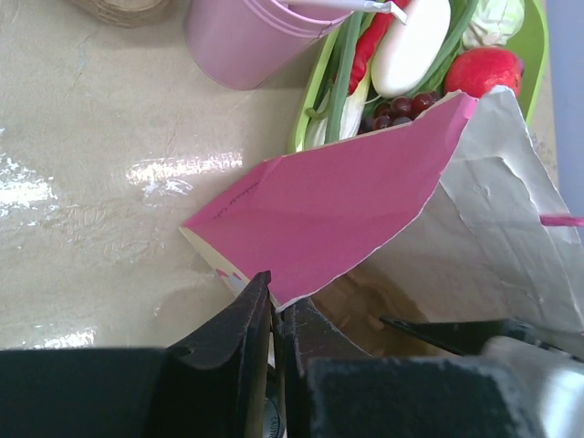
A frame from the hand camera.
the red fruit at pixel column 481, row 68 along-axis offset from the jaw tips: 28.1 cm
the red fruit at pixel column 481, row 68 offset from gripper (L/R): Right: 20.1 cm
distance, fingertips to the pink cup at pixel column 240, row 40: 20.3 cm
